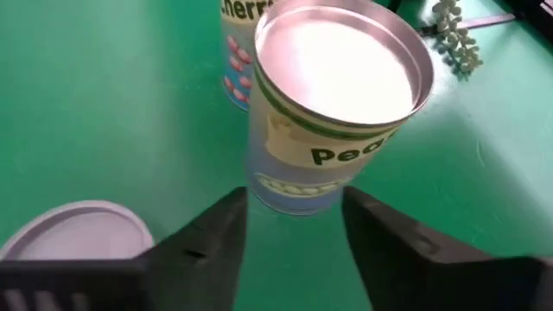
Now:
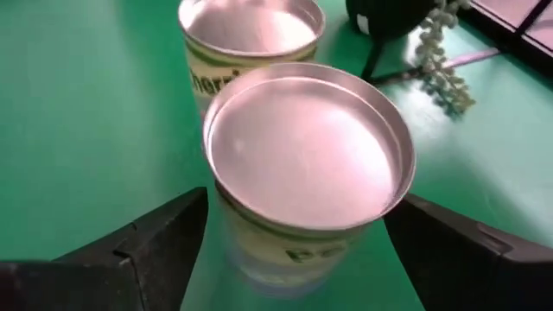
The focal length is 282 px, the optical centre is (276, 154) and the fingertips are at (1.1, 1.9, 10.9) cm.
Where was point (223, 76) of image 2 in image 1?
[256, 1]
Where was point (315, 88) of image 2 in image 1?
[352, 22]
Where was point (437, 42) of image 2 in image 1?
[455, 1]
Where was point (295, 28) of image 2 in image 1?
out of view
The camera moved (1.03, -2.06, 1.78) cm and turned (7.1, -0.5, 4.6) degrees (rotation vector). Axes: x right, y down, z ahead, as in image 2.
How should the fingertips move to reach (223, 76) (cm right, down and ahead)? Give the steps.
Match in image 1: (256, 1)
Lens distortion: small
With the camera's turn undone = (256, 1) rotated by (-7.1, 0.5, -4.6) degrees = (249, 45)
Parallax in y = 45 − 76 = -31 px
Pixels from centre = 45 − 154 = -109 px
Depth = (focal length × move down − pixels from centre × move ahead) ÷ parallax = (282 × (-2.06) − (-109) × 1.78) ÷ (-31) = (-580.92 − (-194.02)) ÷ (-31) = -386.9 ÷ (-31) = 12.5 cm
Right of the camera = (x − centre x) × depth ÷ focal length = (223 − 276) × 12.5 ÷ 282 = -2.3 cm
Down from the camera = (y − centre y) × depth ÷ focal length = (76 − 154) × 12.5 ÷ 282 = -3.5 cm
Offset = (right, down, depth) − fingertips = (-2.3, -3.5, 12.5) − (1.1, 1.9, 10.9) = (-3.4, -5.4, 1.6) cm
Would closing now pinch that exact spot? no
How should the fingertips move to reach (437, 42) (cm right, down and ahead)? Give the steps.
Match in image 1: (455, 1)
Lens distortion: small, but the parallax is too slight for a reliable depth
Depth ≈ 26.1 cm
Right of the camera ≈ 15.2 cm
Down from the camera ≈ -10.5 cm
Offset = (right, down, depth) − fingertips = (15.2, -10.5, 26.1) − (1.1, 1.9, 10.9) = (14.1, -12.4, 15.2) cm
Would closing now pinch that exact spot? no
